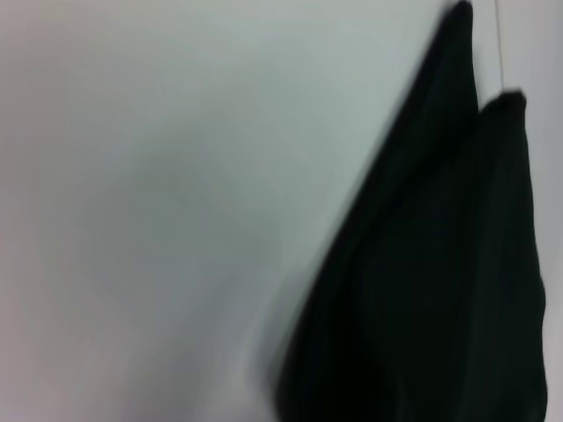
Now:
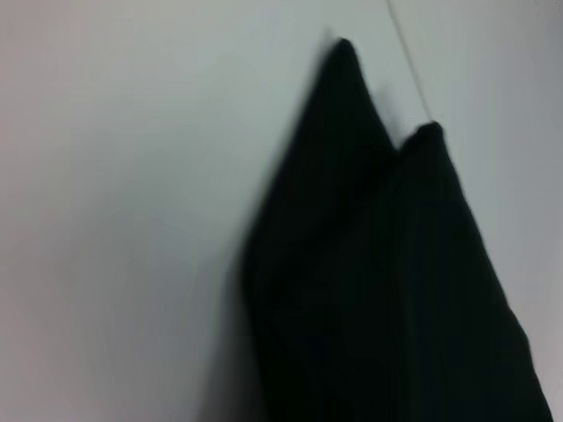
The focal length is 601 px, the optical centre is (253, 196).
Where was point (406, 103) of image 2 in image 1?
[489, 67]
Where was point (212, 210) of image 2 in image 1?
[361, 126]
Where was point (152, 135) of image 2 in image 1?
[338, 52]
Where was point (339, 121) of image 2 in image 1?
[451, 71]
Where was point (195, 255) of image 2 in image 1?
[347, 159]
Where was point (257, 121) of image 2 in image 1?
[398, 57]
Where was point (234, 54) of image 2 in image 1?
out of view
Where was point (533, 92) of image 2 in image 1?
out of view
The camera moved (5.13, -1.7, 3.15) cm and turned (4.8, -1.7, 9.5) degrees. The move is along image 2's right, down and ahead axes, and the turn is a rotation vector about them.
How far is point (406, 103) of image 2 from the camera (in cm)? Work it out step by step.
Same point in image 1: (489, 67)
Lens distortion: small
Corrected for the turn = (489, 67) rotated by (-4.8, 1.7, -9.5) degrees = (485, 79)
Parallax in x = 485 - 406 = 79 px
Pixels from centre = 485 - 253 = 232 px
Depth = (focal length * move right - pixels from centre * move ahead) / parallax = (601 * 5.13 - 232 * 3.15) / 79 = (3083.13 - 730.8) / 79 = 2352.33 / 79 = 29.8 cm
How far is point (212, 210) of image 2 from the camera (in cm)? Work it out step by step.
Same point in image 1: (361, 126)
Lens distortion: small
Corrected for the turn = (361, 126) rotated by (-4.8, 1.7, -9.5) degrees = (370, 158)
Parallax in x = 370 - 212 = 158 px
Pixels from centre = 370 - 253 = 117 px
Depth = (focal length * move right - pixels from centre * move ahead) / parallax = (601 * 5.13 - 117 * 3.15) / 158 = (3083.13 - 368.55) / 158 = 2714.58 / 158 = 17.2 cm
